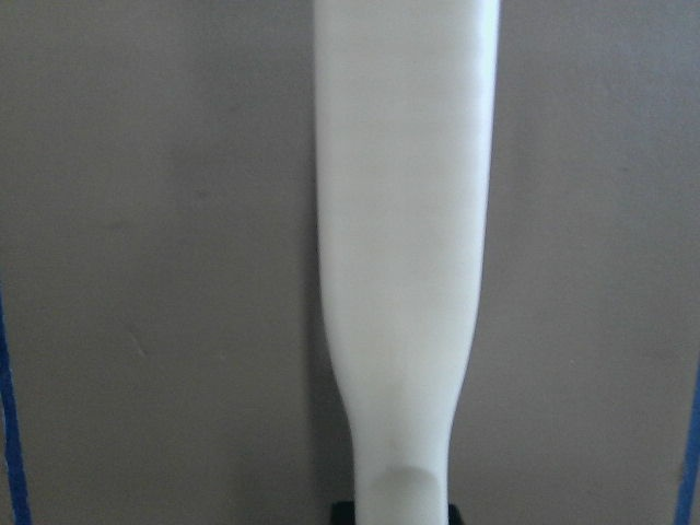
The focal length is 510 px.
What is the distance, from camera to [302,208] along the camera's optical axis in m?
0.27

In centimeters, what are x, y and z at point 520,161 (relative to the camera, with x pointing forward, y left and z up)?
(27.4, -9.1, 5.4)

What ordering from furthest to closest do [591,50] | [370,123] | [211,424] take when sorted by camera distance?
[211,424] > [591,50] > [370,123]

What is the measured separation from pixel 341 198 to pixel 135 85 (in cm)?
18.8

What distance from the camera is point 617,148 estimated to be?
274 mm

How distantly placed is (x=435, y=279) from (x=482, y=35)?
0.198 ft

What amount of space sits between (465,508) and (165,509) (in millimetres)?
183

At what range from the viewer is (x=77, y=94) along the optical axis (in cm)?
25.8

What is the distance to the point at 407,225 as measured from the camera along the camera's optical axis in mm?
122

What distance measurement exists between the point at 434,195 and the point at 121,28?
21.4 cm

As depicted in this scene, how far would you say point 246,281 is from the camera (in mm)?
281

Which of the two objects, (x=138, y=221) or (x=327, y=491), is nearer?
(x=138, y=221)

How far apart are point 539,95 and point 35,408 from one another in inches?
13.04

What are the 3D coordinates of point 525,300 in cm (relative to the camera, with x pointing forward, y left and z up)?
(28.9, -10.0, -2.3)

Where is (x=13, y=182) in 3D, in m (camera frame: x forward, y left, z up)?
(0.266, 0.178, 0.042)

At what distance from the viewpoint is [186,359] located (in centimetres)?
28.8

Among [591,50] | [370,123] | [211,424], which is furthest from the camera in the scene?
[211,424]

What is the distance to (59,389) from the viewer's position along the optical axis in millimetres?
289

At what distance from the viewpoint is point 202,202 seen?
0.27m

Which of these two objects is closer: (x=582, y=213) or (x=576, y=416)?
(x=582, y=213)

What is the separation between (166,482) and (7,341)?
0.400 ft

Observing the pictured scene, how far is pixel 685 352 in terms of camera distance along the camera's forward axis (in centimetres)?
29.9

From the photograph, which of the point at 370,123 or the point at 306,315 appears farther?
the point at 306,315
